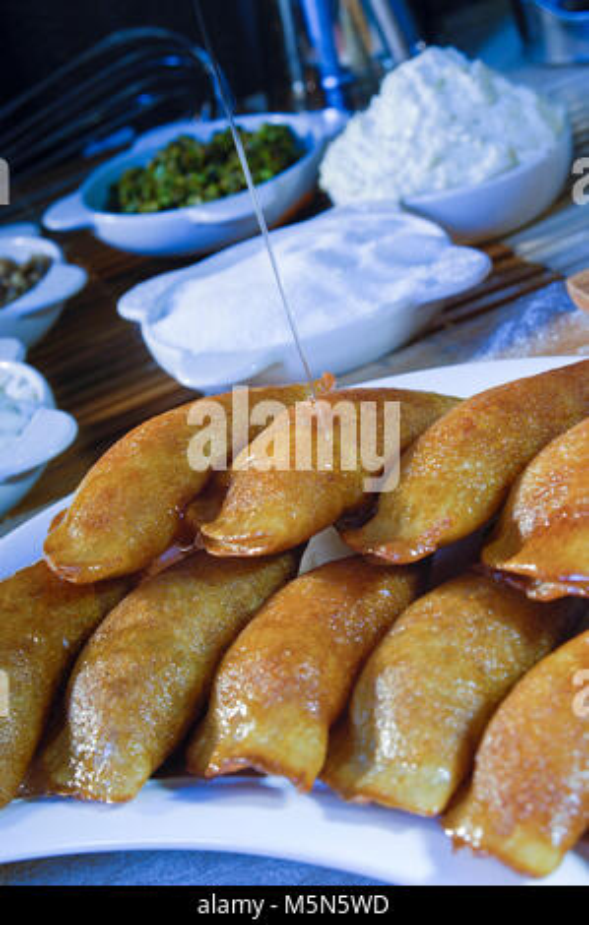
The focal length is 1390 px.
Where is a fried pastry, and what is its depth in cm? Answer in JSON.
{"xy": [140, 493], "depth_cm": 46.0}
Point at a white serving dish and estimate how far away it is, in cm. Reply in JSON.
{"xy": [324, 345], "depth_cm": 59.7}
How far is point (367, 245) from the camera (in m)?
0.65
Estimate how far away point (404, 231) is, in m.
0.65
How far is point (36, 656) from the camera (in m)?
0.45
